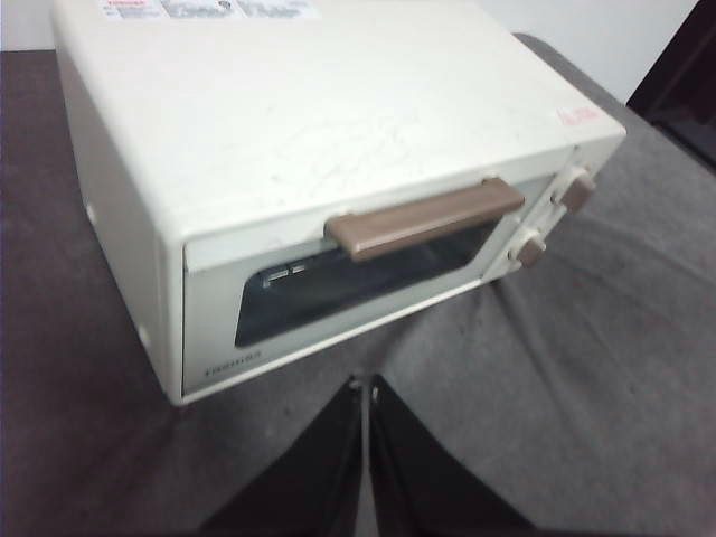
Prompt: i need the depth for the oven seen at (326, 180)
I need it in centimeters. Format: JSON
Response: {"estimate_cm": 26.4}

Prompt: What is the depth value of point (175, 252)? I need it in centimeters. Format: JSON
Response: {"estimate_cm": 22.8}

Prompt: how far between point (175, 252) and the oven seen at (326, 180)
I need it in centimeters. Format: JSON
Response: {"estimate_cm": 8.4}

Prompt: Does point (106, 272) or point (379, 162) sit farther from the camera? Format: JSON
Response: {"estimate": "point (106, 272)"}

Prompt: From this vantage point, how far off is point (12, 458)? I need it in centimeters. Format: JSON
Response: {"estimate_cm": 32.6}

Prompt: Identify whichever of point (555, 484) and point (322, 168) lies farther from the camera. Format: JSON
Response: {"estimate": "point (555, 484)"}

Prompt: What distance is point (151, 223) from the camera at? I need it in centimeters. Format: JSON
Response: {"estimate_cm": 22.9}

